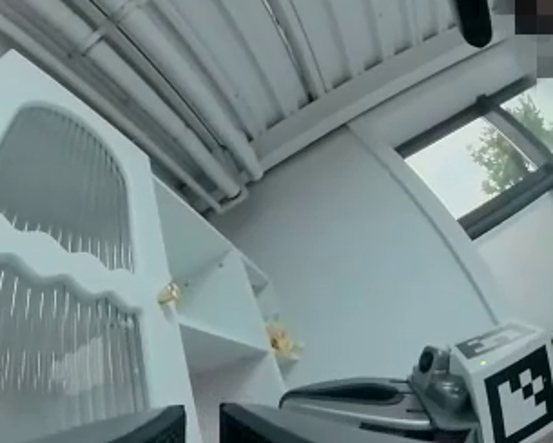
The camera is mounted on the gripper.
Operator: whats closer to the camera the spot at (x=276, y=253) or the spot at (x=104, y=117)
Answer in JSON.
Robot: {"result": "spot at (x=104, y=117)"}
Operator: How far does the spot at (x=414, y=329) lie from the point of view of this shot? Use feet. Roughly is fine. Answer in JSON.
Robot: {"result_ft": 3}
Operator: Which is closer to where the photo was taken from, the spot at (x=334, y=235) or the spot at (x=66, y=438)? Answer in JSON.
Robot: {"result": "spot at (x=66, y=438)"}
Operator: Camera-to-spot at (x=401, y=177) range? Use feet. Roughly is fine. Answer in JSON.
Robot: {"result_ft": 5}
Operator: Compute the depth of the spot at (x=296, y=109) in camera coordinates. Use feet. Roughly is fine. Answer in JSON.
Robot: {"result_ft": 6}
